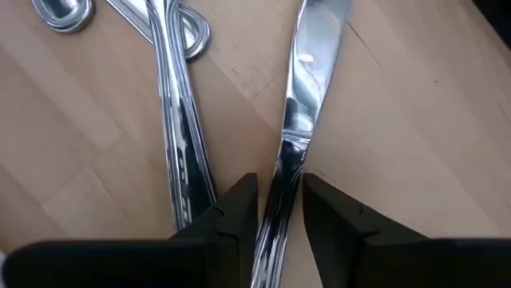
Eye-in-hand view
Gripper vs the silverware at (323, 13) in the camera picture: move up or move down to point straight at it?
Should be up.

left shift needed to align gripper with the silverware at (323, 13)?
nope

How far forward, along the gripper's axis, is the silverware at (323, 13) from the tips of the jaws in centimetres?
0.8 centimeters.

